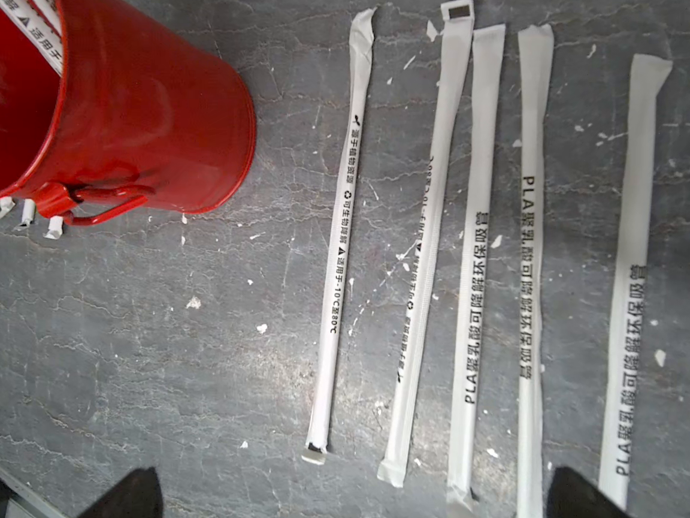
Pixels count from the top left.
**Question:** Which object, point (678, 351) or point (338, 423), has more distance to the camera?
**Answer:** Point (338, 423).

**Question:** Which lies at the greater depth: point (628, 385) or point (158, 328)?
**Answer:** Point (158, 328).

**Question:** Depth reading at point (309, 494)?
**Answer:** 9.6in.

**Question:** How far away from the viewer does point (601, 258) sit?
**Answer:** 7.2in.

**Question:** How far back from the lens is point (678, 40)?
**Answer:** 6.6in.

